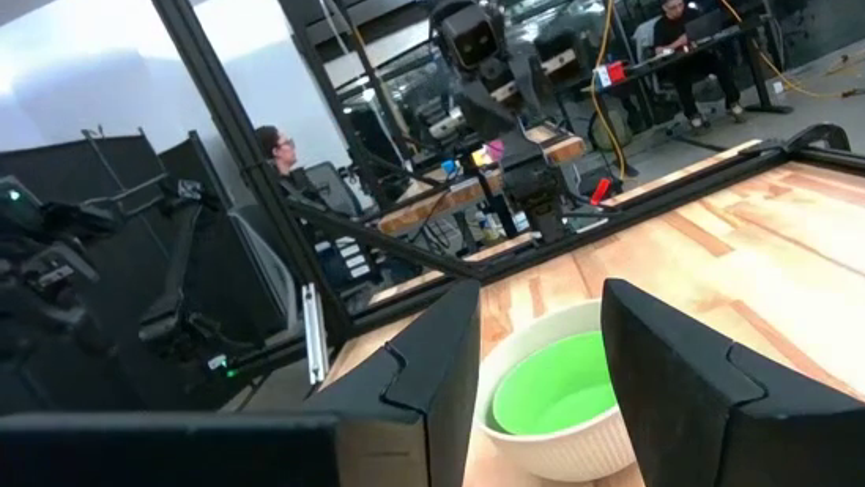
Q: Work out how much the end effector should move sideways and vertically to point at the off-white bowl at pixel (583,453).
A: Right: 3.4 centimeters and down: 16.4 centimeters.
Q: For the fingertips to meet the green bowl at pixel (555,394), what sideways, vertical and forward/back shift is required?
A: Right: 3.0 centimeters, down: 21.4 centimeters and forward: 23.7 centimeters.
Q: Give the depth of the off-white bowl at pixel (583,453) relative to the camera.
A: 28.4 centimeters.
